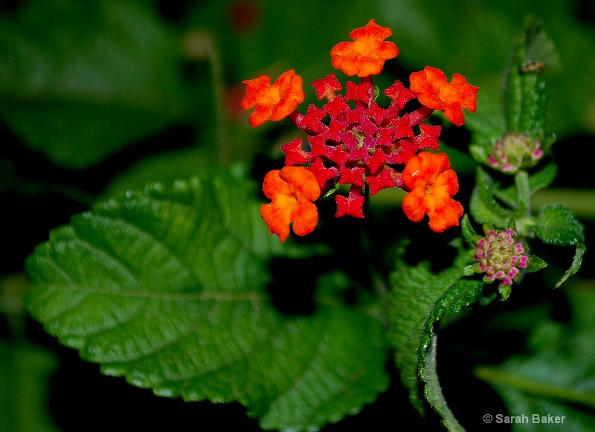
Query: Would you mind estimating how wide the large green leaf seen at 202,308 is? Give it in centimetres.
Result: 3.2
Query: What does the lantana flower cluster seen at 362,137 measure across? Give it in centimetres.
Result: 2.4
